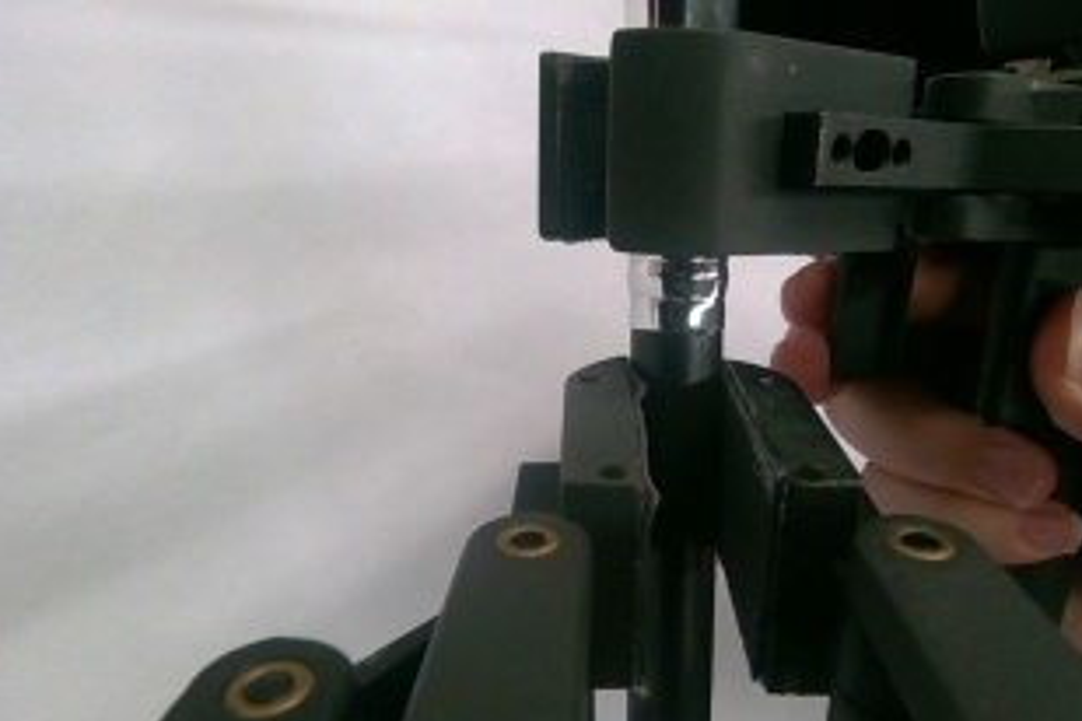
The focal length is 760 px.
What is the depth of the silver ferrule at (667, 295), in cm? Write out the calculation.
True size ≈ 1.0 cm
Opposite edges: (632, 295), (723, 295)
Size in pixels = 723 − 632 = 91 px
Distance = focal length × true size / size in pixels = 760 × 1.0 / 91 = 8.4 cm
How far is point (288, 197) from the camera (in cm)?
19.4
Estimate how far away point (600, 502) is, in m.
0.075
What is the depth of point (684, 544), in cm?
9.6
